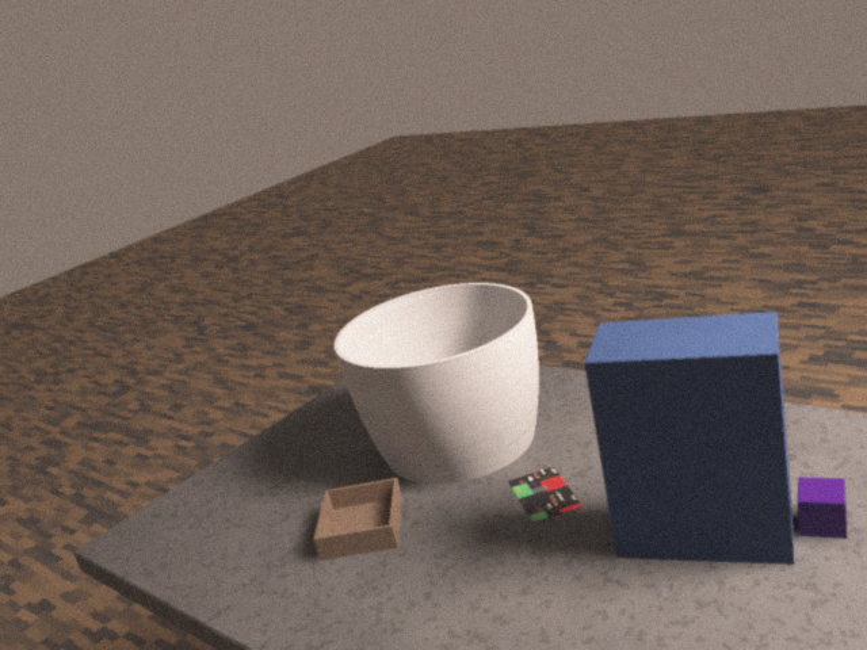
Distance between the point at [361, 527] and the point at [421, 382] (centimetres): 17.1 centimetres
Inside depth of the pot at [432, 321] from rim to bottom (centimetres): 15.6 centimetres
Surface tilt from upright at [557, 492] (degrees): 90°
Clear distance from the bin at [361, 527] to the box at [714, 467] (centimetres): 22.3 centimetres
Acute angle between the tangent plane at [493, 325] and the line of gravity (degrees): 6°
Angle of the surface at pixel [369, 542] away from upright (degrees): 0°
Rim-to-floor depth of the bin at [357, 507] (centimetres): 2.4 centimetres
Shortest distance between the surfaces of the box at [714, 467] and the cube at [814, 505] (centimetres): 0.5 centimetres
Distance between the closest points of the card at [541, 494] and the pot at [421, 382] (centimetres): 2.7 centimetres
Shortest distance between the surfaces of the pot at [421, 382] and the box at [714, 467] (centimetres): 14.0 centimetres
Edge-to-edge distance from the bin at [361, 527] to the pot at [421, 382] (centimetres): 2.3 centimetres
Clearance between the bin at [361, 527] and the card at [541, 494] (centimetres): 11.9 centimetres
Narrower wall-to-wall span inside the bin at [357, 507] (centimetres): 7.5 centimetres
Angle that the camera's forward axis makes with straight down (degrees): 69°
